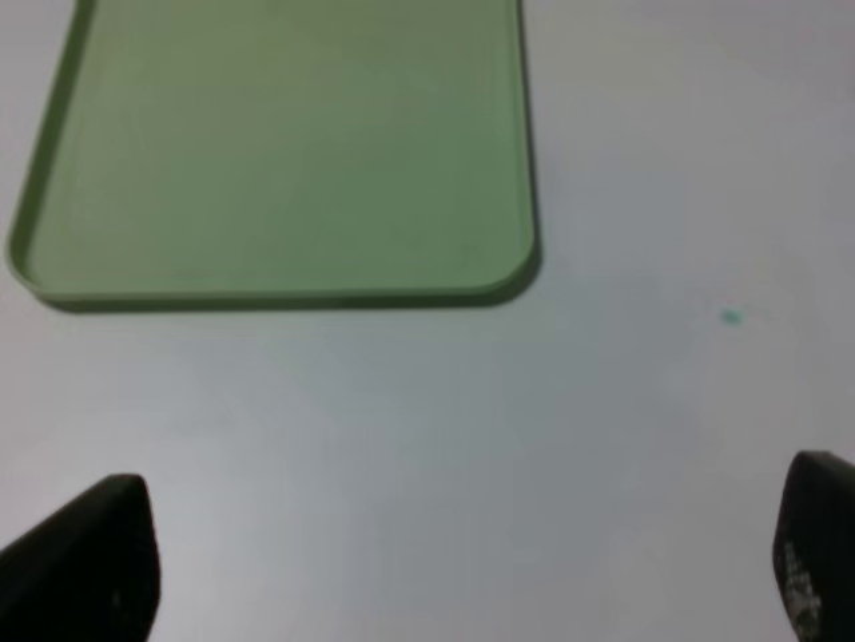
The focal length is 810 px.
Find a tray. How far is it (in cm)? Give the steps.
Position in the image: (242, 153)
Endpoints: (35, 154), (529, 154)
Apparent size = 529 − 35 = 494 px
True size ≈ 26.6 cm
Depth = focal length × true size / apparent size = 810 × 26.6 / 494 = 43.6 cm
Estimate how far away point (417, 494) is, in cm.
35.7
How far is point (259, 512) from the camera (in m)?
0.354
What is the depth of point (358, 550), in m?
0.345
